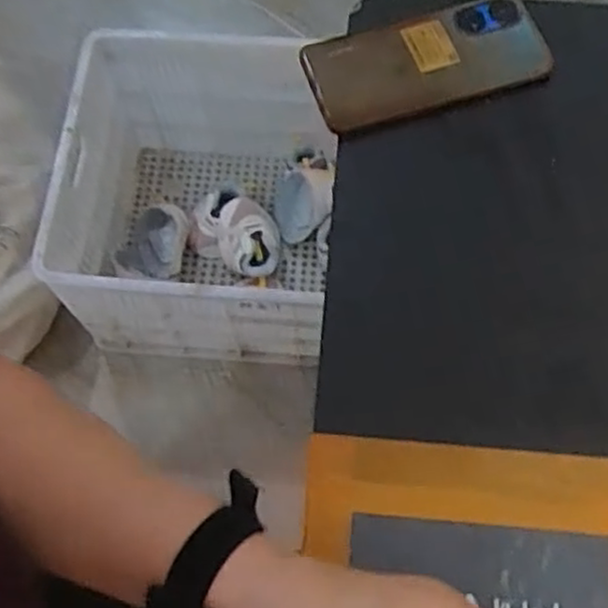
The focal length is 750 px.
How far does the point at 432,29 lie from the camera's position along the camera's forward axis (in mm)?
528

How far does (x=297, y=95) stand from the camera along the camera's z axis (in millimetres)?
1170

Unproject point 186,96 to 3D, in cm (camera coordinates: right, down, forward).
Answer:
(-19.1, -33.7, 120.9)

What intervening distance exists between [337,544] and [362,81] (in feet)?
1.001

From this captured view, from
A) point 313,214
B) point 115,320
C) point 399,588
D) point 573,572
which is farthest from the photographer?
point 313,214

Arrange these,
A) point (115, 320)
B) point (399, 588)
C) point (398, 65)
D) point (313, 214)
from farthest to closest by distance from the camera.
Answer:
1. point (313, 214)
2. point (115, 320)
3. point (398, 65)
4. point (399, 588)

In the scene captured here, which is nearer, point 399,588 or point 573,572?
point 399,588

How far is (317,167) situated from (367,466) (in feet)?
2.962

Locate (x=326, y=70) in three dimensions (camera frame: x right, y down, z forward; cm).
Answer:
(1.6, -16.4, 52.2)

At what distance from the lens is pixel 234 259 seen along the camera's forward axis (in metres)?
1.230

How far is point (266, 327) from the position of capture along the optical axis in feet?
3.652

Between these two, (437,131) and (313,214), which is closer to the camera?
(437,131)

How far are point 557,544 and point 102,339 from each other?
3.046 ft

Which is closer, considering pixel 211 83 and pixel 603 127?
pixel 603 127

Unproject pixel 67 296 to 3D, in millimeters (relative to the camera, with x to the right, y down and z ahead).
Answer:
(-332, -11, 1050)

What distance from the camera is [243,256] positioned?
1.226m

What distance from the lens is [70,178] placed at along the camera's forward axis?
110.3 cm

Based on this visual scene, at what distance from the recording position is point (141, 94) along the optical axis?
1.216 metres

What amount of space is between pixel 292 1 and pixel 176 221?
0.621m

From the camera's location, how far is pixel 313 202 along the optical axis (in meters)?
1.230

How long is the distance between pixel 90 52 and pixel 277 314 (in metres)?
0.480

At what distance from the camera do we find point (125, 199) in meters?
1.335

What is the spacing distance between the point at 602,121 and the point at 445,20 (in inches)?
5.44
